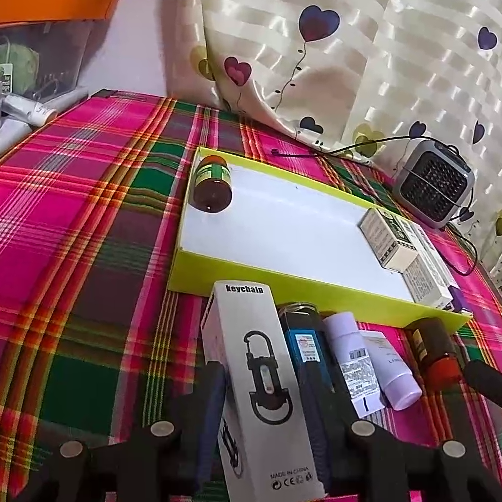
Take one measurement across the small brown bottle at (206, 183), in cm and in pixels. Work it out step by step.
Actual size ~ 2.9 cm
Edges: (193, 183), (230, 183)
Size in pixels = 230 - 193 = 37 px
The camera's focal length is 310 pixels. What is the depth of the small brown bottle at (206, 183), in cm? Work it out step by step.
Depth = focal length * actual size / size in pixels = 310 * 2.9 / 37 = 24.3 cm
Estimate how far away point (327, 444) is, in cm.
7.6
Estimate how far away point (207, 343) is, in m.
0.154
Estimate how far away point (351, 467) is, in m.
0.068
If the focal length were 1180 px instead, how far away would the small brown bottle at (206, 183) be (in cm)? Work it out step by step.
Depth = focal length * actual size / size in pixels = 1180 * 2.9 / 37 = 92.5 cm
